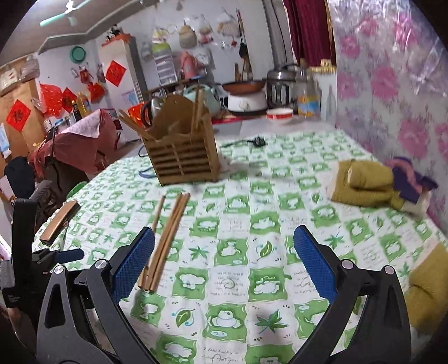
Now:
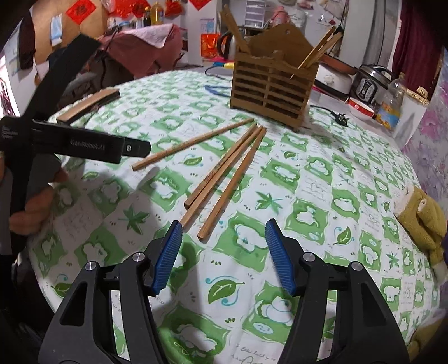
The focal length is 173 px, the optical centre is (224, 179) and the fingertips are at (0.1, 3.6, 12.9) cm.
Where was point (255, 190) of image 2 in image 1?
[188, 248]
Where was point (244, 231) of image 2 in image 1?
[186, 277]
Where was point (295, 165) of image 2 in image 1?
[215, 213]
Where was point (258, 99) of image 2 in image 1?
[176, 172]
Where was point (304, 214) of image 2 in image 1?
[227, 248]
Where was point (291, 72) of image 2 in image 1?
[187, 139]
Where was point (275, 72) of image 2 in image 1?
[177, 145]
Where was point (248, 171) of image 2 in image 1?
[180, 236]
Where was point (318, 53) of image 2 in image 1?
[197, 114]
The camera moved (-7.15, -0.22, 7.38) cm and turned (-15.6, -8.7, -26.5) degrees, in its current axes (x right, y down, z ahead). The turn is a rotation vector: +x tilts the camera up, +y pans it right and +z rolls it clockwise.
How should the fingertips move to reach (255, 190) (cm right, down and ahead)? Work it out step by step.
Match in image 1: (188, 248)
Lens distortion: too large to triangulate
Depth ~ 17.5 cm
Right of the camera = (x - centre x) * depth / focal length = (255 - 224) * 17.5 / 173 = 3.1 cm
Down from the camera = (y - centre y) * depth / focal length = (190 - 179) * 17.5 / 173 = 1.1 cm
Offset = (right, down, depth) - fingertips = (3.1, 1.1, 17.5) - (0.1, 3.6, 12.9) = (3.0, -2.5, 4.6) cm
Between the fingers? no
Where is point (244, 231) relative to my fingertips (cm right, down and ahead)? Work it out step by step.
Match in image 1: (186, 277)
Lens distortion: too large to triangulate
Depth ~ 14.1 cm
Right of the camera ~ 1.7 cm
Down from the camera ~ 4.4 cm
Offset = (right, down, depth) - fingertips = (1.7, 4.4, 14.1) - (0.1, 3.6, 12.9) = (1.6, 0.8, 1.2) cm
Between the fingers? maybe
